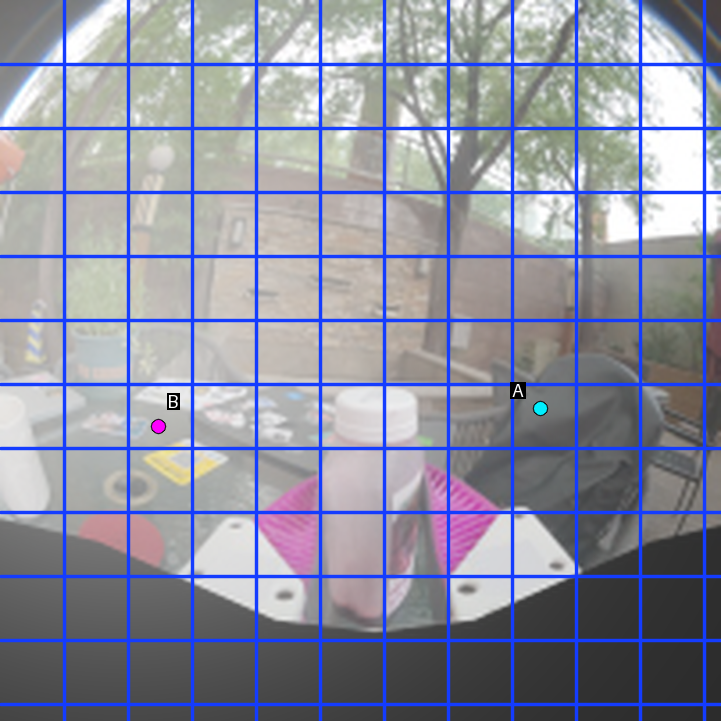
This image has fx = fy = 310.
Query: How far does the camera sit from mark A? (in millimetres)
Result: about 456 millimeters
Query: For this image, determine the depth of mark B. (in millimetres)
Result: about 385 millimeters
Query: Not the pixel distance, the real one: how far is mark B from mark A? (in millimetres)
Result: about 605 millimeters
